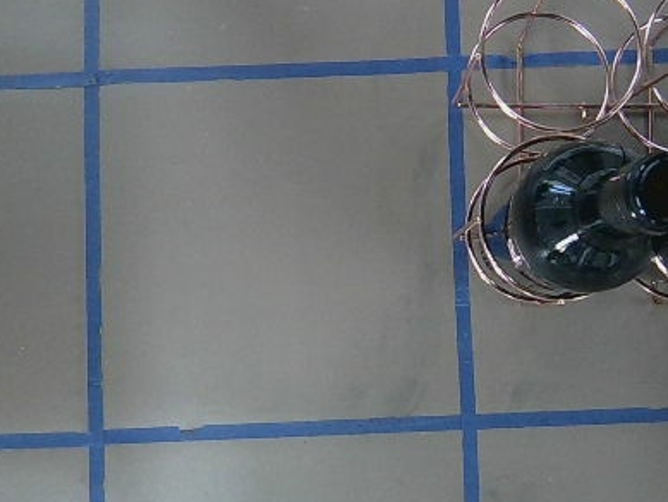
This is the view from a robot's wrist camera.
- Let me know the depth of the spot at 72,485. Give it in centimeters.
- Looks like 52.3cm.
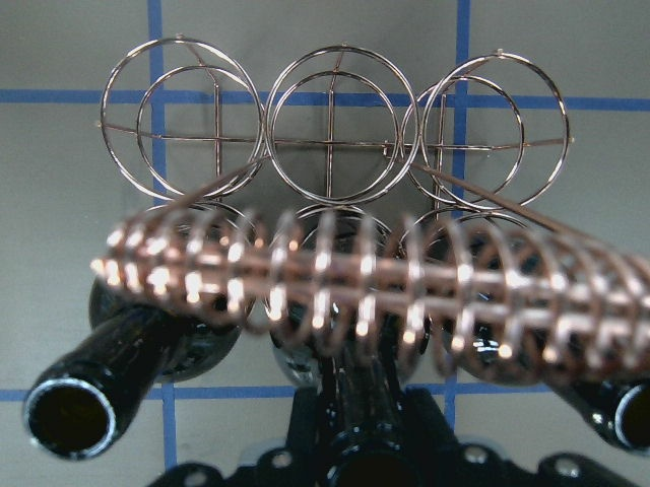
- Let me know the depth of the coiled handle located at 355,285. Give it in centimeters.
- Looks like 14.5cm.
